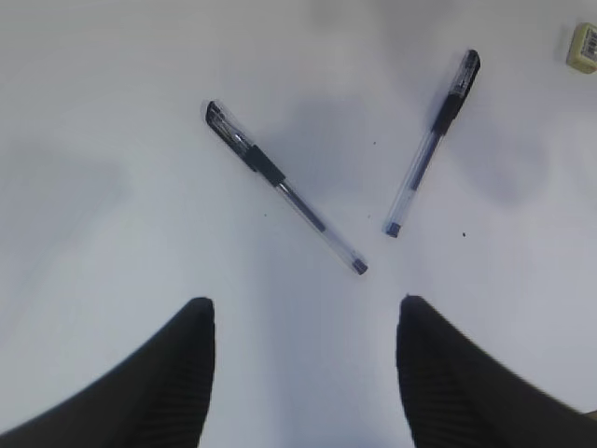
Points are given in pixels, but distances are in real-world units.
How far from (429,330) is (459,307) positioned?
253 millimetres

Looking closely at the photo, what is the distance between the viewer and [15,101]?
0.918 feet

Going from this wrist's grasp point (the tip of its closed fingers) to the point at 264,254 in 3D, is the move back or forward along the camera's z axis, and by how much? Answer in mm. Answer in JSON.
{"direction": "forward", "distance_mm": 184}

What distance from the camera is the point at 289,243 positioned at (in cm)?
30.8

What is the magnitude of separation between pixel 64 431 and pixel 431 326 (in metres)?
0.071

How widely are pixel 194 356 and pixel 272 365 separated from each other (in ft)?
0.704

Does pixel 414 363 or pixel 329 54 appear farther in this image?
pixel 329 54

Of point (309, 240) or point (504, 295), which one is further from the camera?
point (504, 295)

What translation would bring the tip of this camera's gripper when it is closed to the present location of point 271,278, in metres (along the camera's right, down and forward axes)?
(-0.020, 0.015, 0.184)

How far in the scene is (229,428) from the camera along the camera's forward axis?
0.293 metres

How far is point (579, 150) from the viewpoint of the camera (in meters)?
0.358

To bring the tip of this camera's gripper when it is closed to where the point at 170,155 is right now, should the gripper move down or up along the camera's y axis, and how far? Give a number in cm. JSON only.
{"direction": "up", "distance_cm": 6.6}

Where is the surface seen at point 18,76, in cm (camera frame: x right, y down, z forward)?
(-17.0, -8.0, 28.1)

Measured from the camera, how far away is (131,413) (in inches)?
2.73

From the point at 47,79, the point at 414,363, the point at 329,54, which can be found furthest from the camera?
the point at 329,54

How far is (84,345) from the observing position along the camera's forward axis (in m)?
0.280

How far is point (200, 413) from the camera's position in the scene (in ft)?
0.343

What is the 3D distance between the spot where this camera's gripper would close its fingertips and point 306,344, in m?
0.195

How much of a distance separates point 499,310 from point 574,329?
64 mm

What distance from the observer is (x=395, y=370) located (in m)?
0.318

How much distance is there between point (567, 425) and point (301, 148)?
0.260 meters

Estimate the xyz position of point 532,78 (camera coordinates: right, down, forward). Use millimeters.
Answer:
(178, -99, 354)

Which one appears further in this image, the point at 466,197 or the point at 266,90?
the point at 466,197

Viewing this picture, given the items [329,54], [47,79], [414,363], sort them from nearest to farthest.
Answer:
[414,363] < [47,79] < [329,54]

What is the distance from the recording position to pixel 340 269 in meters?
0.314

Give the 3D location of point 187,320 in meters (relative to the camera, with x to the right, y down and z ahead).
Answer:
(-0.025, 0.025, 0.102)

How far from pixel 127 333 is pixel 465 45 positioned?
310 mm
